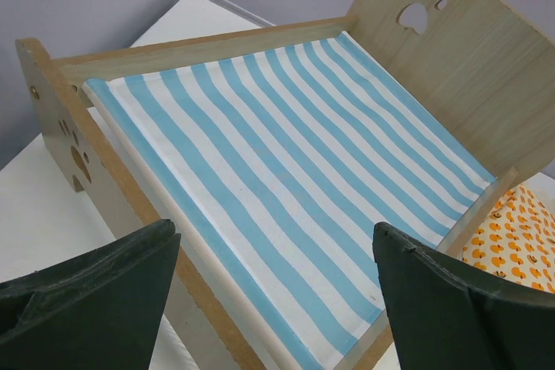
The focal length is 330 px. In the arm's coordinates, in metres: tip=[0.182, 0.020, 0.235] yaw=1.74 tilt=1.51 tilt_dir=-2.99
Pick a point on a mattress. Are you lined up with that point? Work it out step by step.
Mattress: at (287, 148)
Where the gripper would land if it went straight down: (212, 306)
Offset right in the picture ≈ 0.063 m
Offset up in the picture ≈ 0.192 m
Picture right, in the arm's axes = (cos(yaw), sin(yaw)) = (cos(1.74), sin(1.74)) = (-0.168, 0.986)
Picture up, in the arm's axes = (-sin(yaw), cos(yaw)) = (-0.986, -0.168)
Move = offset right × picture right + offset up × picture up = 0.063 × (-0.168, 0.986) + 0.192 × (-0.986, -0.168) = (-0.200, 0.030) m
New position = tip + move = (0.182, 0.020) + (-0.200, 0.030) = (-0.018, 0.050) m
Distance to move = √((-0.200)² + 0.030²) = 0.202 m
Lined up (within 0.02 m)? 0.202 ≥ 0.02, so no
